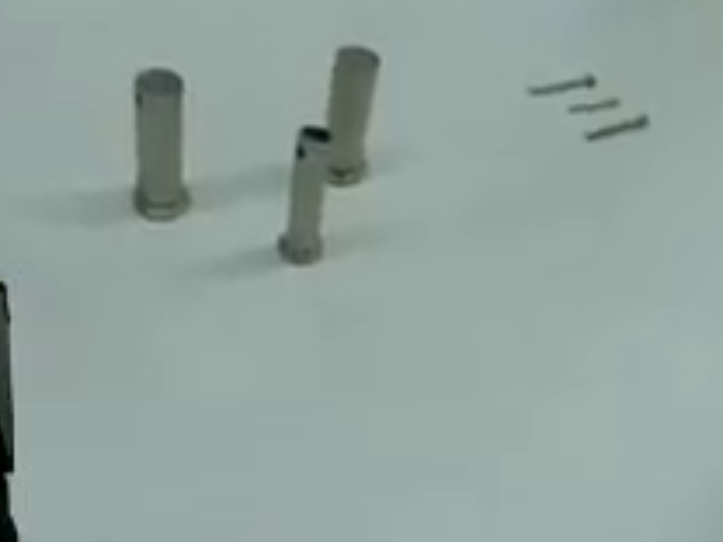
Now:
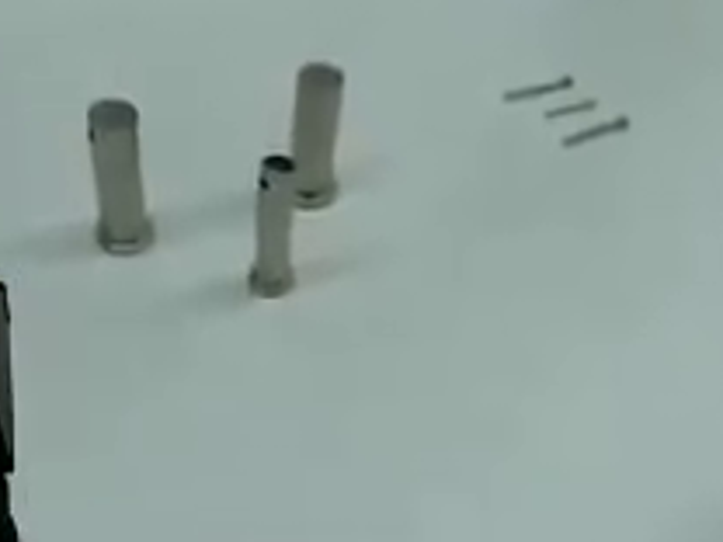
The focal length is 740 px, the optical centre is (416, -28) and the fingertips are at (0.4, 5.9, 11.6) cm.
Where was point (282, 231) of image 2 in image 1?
[314, 204]
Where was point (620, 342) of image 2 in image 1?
[632, 327]
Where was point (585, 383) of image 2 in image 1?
[598, 365]
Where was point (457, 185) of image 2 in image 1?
[481, 172]
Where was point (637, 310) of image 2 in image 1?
[650, 298]
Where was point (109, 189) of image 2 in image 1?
[149, 154]
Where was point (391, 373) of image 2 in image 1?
[412, 344]
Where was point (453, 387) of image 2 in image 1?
[471, 360]
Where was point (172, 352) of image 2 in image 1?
[198, 318]
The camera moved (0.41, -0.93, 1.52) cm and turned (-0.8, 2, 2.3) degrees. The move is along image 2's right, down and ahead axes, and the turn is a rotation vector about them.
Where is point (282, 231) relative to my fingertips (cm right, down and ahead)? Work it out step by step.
In image 1: (314, 204)
Lens distortion: too large to triangulate
Depth by eye ≈ 25.5 cm
Right of the camera ≈ -4.9 cm
Down from the camera ≈ 9.5 cm
Offset = (right, down, depth) − fingertips = (-4.9, 9.5, 25.5) − (0.4, 5.9, 11.6) = (-5.3, 3.6, 13.9) cm
Would the fingertips close on that exact spot? no
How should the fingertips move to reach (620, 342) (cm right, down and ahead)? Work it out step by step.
In image 1: (632, 327)
Lens distortion: too large to triangulate
Depth by eye ≈ 27.1 cm
Right of the camera ≈ 8.4 cm
Down from the camera ≈ 15.4 cm
Offset = (right, down, depth) − fingertips = (8.4, 15.4, 27.1) − (0.4, 5.9, 11.6) = (8.0, 9.5, 15.5) cm
Would the fingertips close on that exact spot? no
